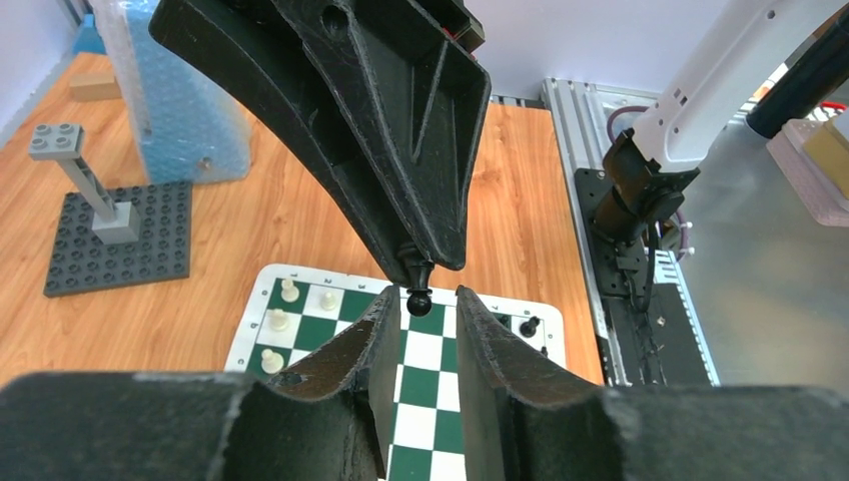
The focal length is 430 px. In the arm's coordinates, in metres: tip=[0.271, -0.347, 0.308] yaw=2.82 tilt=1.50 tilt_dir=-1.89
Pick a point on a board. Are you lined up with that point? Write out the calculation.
Board: at (426, 448)
Where the gripper would land if it went straight down: (428, 295)
Offset right in the image ≈ 0.022 m
Offset up in the image ≈ 0.003 m
Image right, in the arm's axes = (cos(yaw), sin(yaw)) = (cos(2.82), sin(2.82)) = (-0.949, 0.316)
Image up, in the arm's axes = (-sin(yaw), cos(yaw)) = (-0.316, -0.949)
Move = offset right × image right + offset up × image up = 0.022 × (-0.949, 0.316) + 0.003 × (-0.316, -0.949) = (-0.022, 0.004) m
New position = tip + move = (0.271, -0.347) + (-0.022, 0.004) = (0.249, -0.343) m
Length of the move = √((-0.022)² + 0.004²) = 0.022 m
Lined up (within 0.02 m)? 0.022 ≥ 0.02, so no
